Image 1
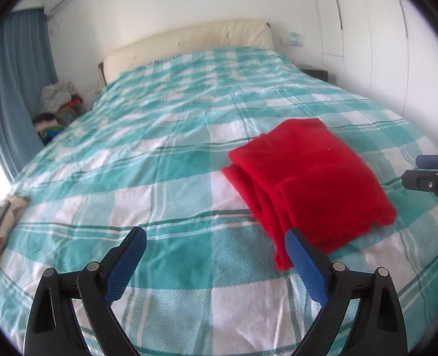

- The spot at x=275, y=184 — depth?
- 8.0 in
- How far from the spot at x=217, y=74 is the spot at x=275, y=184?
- 41.4 in
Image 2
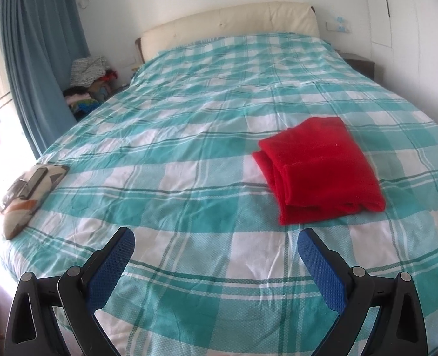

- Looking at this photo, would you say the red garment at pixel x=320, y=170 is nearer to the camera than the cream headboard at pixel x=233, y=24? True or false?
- True
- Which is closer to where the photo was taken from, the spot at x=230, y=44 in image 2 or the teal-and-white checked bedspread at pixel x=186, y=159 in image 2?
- The teal-and-white checked bedspread at pixel x=186, y=159 in image 2
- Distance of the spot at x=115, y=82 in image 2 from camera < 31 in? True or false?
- False
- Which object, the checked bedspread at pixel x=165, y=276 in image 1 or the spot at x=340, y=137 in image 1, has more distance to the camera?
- The spot at x=340, y=137 in image 1
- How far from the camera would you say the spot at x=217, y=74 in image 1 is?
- 39.7 in
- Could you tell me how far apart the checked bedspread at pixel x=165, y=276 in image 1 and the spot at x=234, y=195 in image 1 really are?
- 5.4 in
